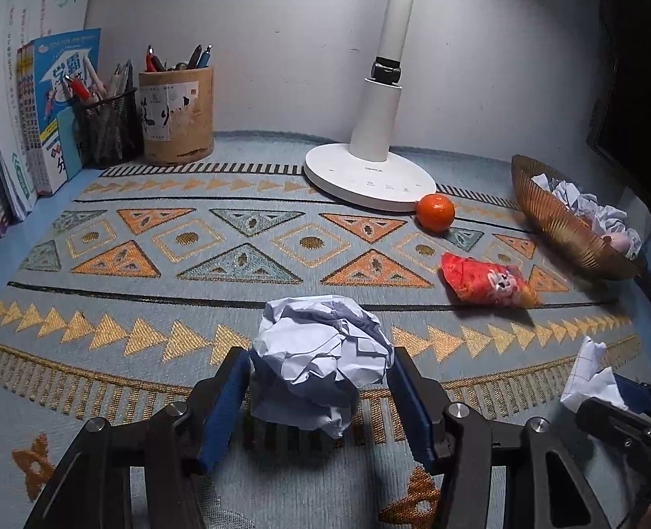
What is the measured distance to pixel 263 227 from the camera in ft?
0.78

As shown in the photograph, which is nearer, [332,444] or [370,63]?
[332,444]

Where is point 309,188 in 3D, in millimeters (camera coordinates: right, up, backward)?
(-17, 80, -301)

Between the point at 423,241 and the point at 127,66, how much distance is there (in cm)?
41.2

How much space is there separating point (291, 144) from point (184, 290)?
0.955 ft

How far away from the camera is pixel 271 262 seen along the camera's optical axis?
0.21 m

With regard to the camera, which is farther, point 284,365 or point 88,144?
point 88,144

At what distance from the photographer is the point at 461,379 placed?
0.16 metres

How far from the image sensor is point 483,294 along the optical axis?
0.19 m

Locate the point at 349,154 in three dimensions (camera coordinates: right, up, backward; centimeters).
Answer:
(3.1, 13.9, -35.1)

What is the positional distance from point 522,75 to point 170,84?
0.52m

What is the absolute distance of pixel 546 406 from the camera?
5.58 inches

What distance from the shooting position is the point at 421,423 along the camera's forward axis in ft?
0.24

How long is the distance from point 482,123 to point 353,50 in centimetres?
23.8

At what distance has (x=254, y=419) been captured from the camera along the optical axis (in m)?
0.12

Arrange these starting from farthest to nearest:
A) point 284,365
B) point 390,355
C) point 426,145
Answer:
point 426,145 > point 390,355 > point 284,365

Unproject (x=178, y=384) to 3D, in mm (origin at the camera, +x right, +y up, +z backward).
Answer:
(-76, -62, -129)

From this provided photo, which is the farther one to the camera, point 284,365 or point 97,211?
point 97,211

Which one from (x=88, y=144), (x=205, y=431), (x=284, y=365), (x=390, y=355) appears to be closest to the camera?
(x=205, y=431)

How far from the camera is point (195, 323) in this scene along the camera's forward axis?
0.16 meters

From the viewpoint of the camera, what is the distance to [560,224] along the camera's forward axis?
0.820ft

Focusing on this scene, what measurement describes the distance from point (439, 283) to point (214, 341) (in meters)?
0.17

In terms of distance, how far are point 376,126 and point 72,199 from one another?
371mm
